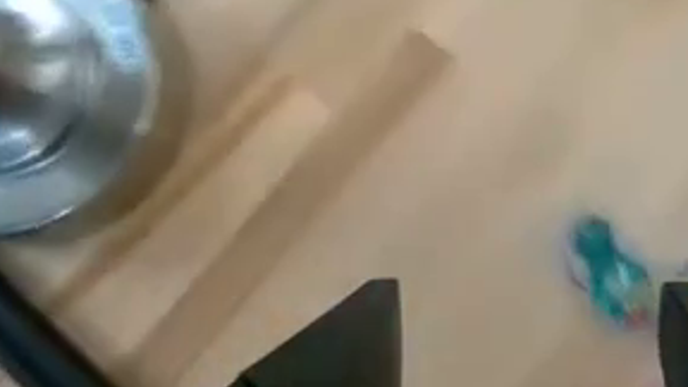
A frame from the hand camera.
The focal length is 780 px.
Say how far the small teal sweet seen at (603,268) is from the surface at (96,89).
Looks like 22.0 cm.

distance camera the surface at (338,22)
Looks like 35.4 cm.

how far the surface at (77,56) from the surface at (213,29)
Roughly 6.2 cm in a straight line.

what is distance of the small teal sweet seen at (603,268) to the camera
About 30.8 cm from the camera.

